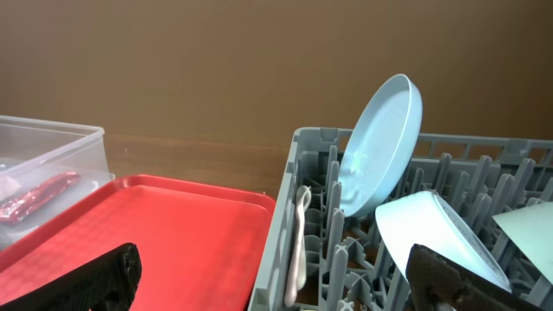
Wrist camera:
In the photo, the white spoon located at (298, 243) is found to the right of the gripper.
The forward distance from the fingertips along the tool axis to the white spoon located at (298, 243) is 16 centimeters.
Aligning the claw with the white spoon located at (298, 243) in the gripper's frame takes 3 centimeters right and 14 centimeters down.
